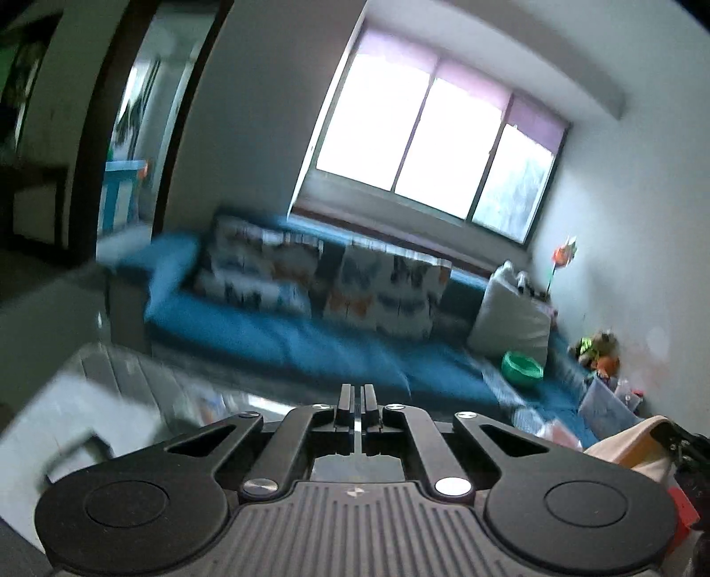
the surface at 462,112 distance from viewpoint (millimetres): 2277
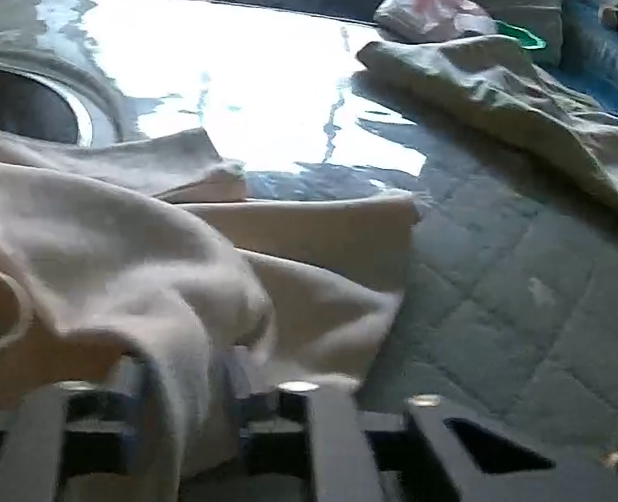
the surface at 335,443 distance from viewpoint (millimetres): 79
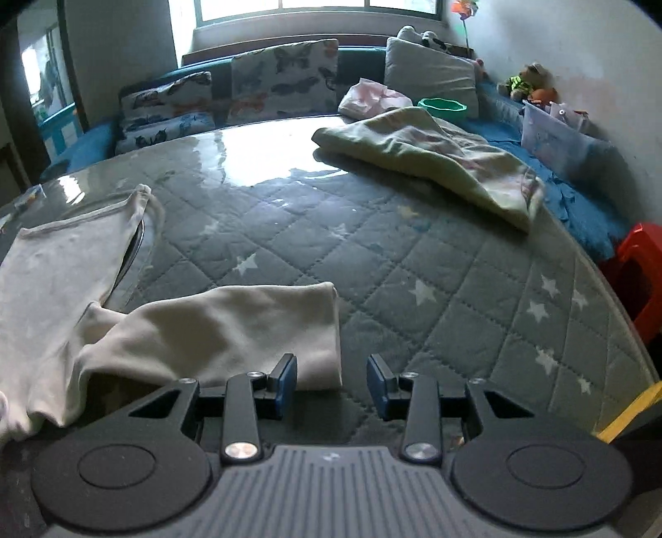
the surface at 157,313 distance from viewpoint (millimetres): 166
